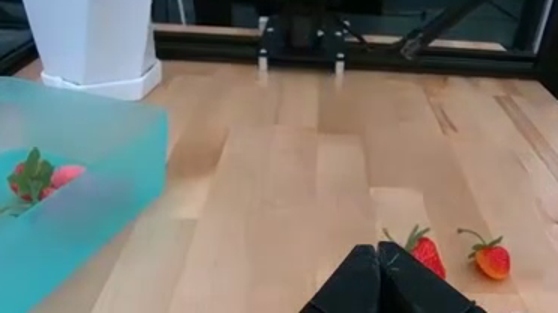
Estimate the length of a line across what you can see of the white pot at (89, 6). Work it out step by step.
Physical size ≈ 12.2 cm
Edges: (32, 32), (150, 23)
Size in pixels = √((150 - 32)² + (32 - 23)²) = 118 px
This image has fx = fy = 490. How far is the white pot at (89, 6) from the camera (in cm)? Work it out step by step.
Distance from the camera = focal length · physical size / size in pixels = 490 · 12.2 / 118 = 50.7 cm
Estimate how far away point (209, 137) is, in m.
0.510
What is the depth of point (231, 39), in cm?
73.1
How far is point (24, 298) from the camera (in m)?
0.295
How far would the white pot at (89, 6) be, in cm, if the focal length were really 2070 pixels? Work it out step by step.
Distance from the camera = focal length · physical size / size in pixels = 2070 · 12.2 / 118 = 214.0 cm
